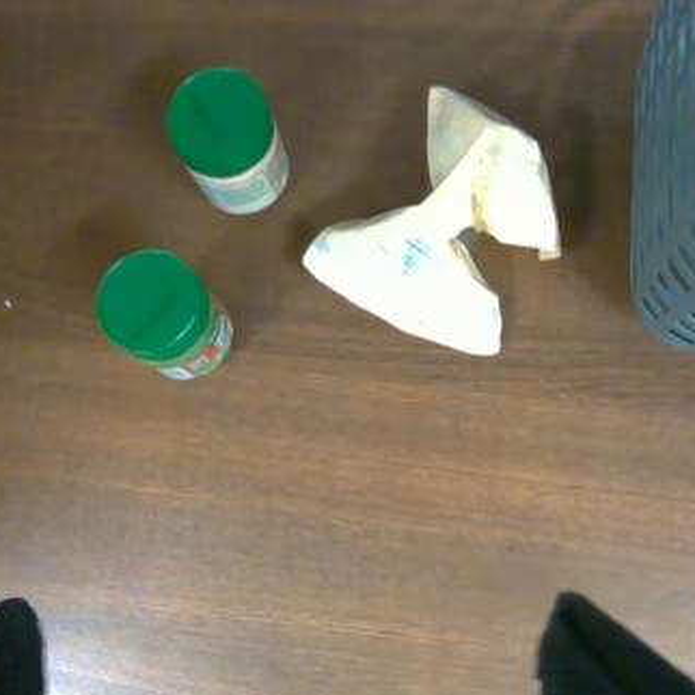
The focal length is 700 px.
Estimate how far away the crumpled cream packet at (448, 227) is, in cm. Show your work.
True size ~ 14.3 cm
Edges: (388, 323), (512, 126)
Size in the image = sqrt((512 - 388)**2 + (323 - 126)**2) = 233 px
Depth = focal length * true size / size in the image = 700 * 14.3 / 233 = 43.0 cm
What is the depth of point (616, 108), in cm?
49.8
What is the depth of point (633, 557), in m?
0.442
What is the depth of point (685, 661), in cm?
42.7
